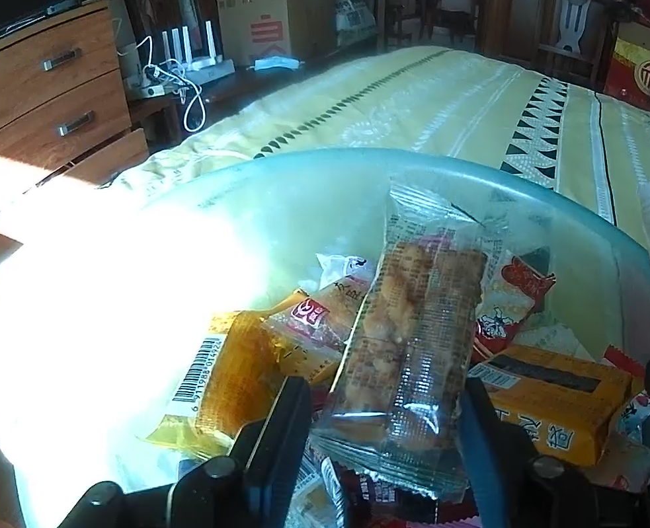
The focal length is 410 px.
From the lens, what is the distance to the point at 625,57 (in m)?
1.137

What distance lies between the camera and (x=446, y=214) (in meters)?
0.121

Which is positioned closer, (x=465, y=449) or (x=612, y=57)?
(x=465, y=449)

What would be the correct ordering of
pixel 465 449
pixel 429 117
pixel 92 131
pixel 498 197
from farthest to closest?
pixel 92 131
pixel 429 117
pixel 498 197
pixel 465 449

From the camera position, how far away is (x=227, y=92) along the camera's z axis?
121.9 centimetres

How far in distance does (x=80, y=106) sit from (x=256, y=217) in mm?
890

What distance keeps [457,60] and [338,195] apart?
946 mm

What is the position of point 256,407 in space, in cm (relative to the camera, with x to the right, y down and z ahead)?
(-3.4, 6.7, 18.3)

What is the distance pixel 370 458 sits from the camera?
10.1cm

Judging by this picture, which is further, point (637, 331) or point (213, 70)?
point (213, 70)

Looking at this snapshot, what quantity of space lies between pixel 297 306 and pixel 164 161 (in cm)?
42.4

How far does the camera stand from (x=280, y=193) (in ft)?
0.983

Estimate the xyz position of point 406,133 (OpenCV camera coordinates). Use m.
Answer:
(0.119, -0.199, 0.586)

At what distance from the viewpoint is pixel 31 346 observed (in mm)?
298

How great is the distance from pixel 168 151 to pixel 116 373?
0.389 metres

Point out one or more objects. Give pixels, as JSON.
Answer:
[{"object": "clear packet", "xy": [416, 336]}]

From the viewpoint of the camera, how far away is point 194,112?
1.166 meters

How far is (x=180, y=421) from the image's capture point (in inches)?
6.88
